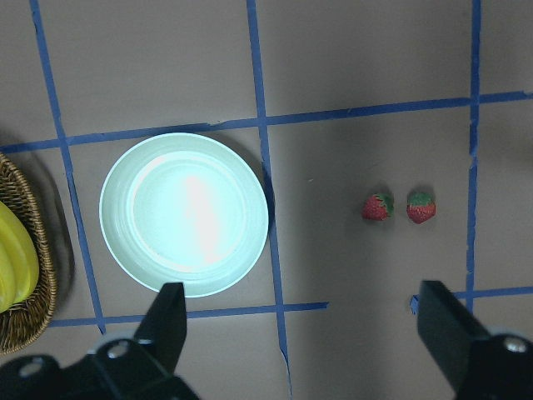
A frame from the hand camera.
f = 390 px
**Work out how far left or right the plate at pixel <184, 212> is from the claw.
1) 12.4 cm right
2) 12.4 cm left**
2) 12.4 cm left

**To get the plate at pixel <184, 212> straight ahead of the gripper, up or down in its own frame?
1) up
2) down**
2) down

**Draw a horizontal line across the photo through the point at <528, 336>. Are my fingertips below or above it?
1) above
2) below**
1) above

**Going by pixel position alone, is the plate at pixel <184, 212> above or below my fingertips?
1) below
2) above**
2) above

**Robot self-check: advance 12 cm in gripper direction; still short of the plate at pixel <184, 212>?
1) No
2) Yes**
2) Yes

